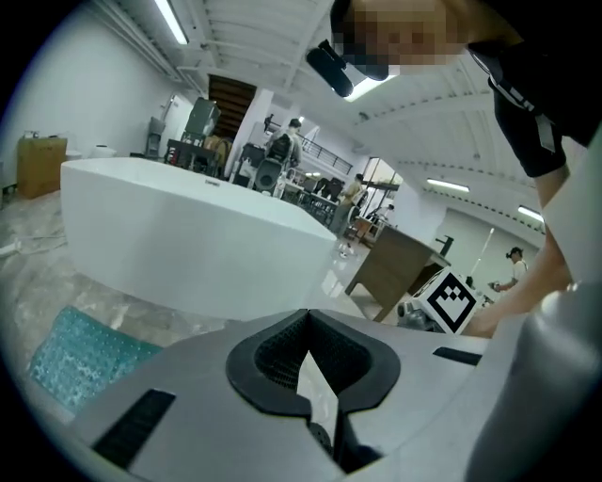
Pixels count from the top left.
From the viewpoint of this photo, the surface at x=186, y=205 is 38 cm away.
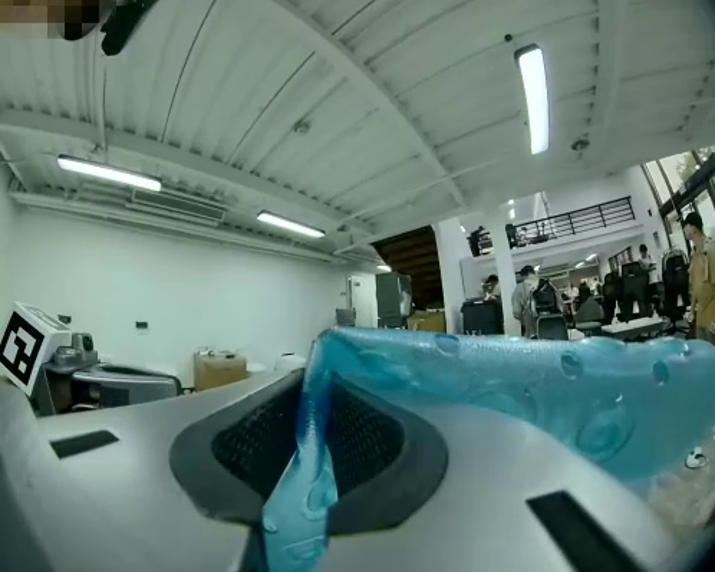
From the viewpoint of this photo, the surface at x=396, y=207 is 338 cm away.
